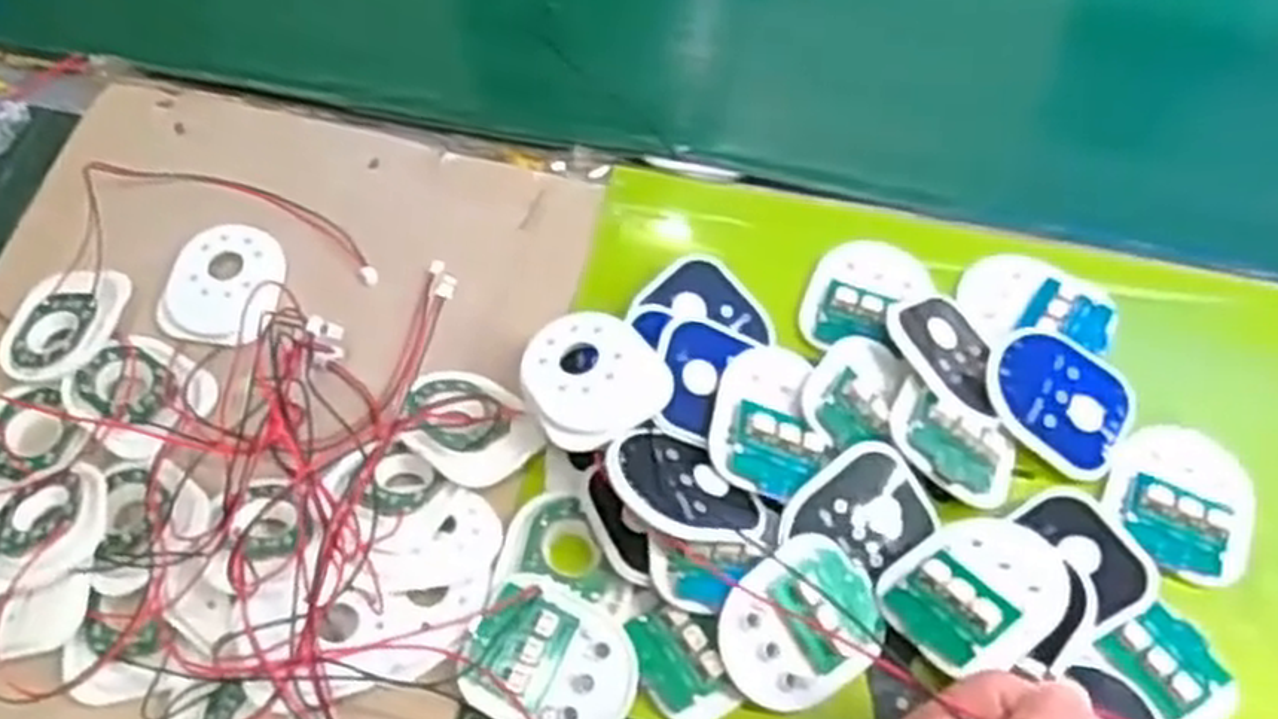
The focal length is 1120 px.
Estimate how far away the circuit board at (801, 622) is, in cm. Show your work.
Opposite edges: (733, 684), (866, 572)
True span ≈ 5.8 cm
Apparent span = √((866 − 733)² + (684 − 572)²) = 174 px
Depth = focal length × true span / apparent span = 1120 × 5.8 / 174 = 37.3 cm
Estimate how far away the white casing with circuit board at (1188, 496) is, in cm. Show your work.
Opposite edges: (1181, 426), (1181, 579)
True span ≈ 5.5 cm
Apparent span = 579 − 426 = 153 px
Depth = focal length × true span / apparent span = 1120 × 5.5 / 153 = 40.3 cm
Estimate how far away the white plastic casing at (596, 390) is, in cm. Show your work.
Opposite edges: (539, 422), (658, 353)
True span ≈ 5.0 cm
Apparent span = √((658 − 539)² + (422 − 353)²) = 138 px
Depth = focal length × true span / apparent span = 1120 × 5.0 / 138 = 40.6 cm
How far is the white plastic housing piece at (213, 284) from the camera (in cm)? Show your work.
Opposite edges: (165, 282), (284, 281)
True span ≈ 5.0 cm
Apparent span = √((284 − 165)² + (282 − 281)²) = 119 px
Depth = focal length × true span / apparent span = 1120 × 5.0 / 119 = 47.1 cm
